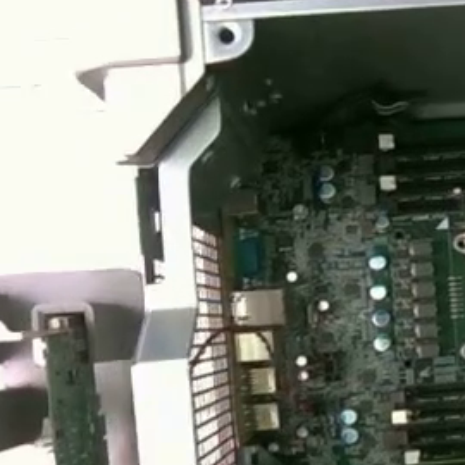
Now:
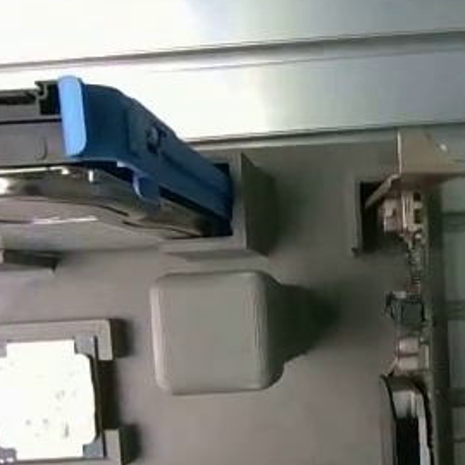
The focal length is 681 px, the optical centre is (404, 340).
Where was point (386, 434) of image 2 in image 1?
out of view
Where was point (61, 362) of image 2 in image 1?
out of view
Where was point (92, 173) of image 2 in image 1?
out of view
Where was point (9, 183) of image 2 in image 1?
out of view
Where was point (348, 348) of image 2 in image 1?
hidden
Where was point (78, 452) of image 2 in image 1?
out of view
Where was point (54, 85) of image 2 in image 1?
out of view
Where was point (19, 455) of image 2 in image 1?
out of view
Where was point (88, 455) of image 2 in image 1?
out of view
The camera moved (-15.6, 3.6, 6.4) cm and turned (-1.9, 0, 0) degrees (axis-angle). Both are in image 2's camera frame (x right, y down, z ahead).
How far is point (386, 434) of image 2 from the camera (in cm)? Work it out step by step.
In image 1: out of view, so can't triangulate
Depth by eye ≈ 23.7 cm
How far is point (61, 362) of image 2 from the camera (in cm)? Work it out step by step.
In image 1: out of view, so can't triangulate
Depth by eye ≈ 28.2 cm
